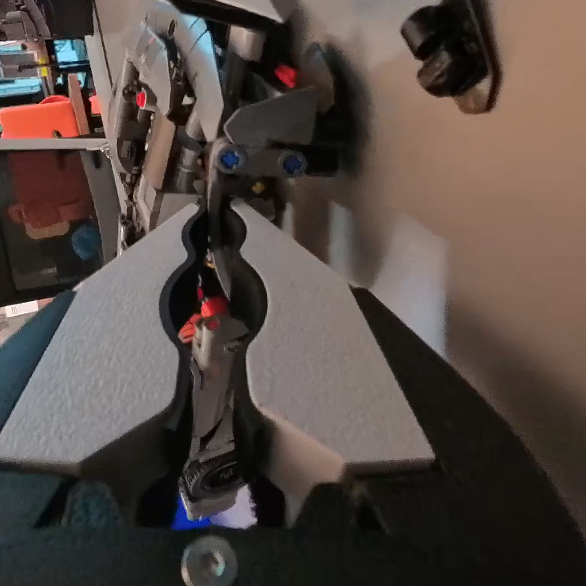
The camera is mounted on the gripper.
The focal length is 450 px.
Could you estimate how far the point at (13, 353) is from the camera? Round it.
About 3 inches

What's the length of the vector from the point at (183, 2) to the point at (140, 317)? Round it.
About 3 inches

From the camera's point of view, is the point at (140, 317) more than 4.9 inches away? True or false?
False

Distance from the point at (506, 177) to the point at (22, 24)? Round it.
About 22 inches

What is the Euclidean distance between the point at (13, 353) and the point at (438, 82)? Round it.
About 4 inches

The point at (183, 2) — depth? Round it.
About 4 inches

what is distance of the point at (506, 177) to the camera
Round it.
About 3 inches

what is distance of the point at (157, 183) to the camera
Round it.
About 6 inches

